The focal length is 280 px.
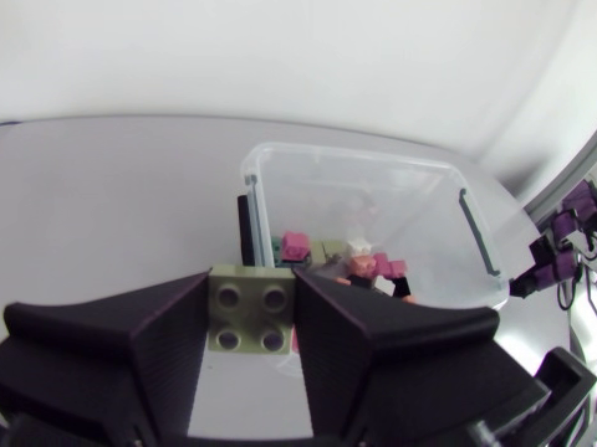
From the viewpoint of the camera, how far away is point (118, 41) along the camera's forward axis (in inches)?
12.35

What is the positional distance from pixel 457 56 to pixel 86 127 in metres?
0.77

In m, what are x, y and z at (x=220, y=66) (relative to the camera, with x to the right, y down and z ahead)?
(-0.125, -0.270, 0.415)

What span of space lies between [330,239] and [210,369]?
0.760 ft

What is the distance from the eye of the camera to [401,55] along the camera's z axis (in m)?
0.46

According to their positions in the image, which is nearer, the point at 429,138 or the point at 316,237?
the point at 316,237

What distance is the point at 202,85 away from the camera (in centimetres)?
44.0

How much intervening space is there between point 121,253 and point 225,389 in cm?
21.9

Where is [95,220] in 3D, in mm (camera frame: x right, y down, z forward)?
(-285, 0, 324)

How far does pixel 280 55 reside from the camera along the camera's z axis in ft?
1.39

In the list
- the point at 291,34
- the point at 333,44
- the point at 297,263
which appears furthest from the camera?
the point at 333,44

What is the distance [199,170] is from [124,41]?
260mm

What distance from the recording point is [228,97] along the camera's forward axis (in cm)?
47.7

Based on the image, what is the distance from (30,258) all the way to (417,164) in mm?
528

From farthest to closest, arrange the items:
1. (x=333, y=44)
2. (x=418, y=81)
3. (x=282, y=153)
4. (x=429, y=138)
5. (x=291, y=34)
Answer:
(x=429, y=138)
(x=418, y=81)
(x=333, y=44)
(x=291, y=34)
(x=282, y=153)

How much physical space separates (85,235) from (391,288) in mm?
436

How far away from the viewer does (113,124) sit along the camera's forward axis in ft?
1.37

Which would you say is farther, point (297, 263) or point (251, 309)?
point (297, 263)

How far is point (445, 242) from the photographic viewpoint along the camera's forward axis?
13.82 inches

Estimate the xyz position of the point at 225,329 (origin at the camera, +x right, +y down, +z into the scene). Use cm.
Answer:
(-2.7, 4.2, 10.1)

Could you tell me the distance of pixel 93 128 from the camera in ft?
1.31

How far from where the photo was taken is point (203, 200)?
39.9 centimetres

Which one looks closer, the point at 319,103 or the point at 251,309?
the point at 251,309
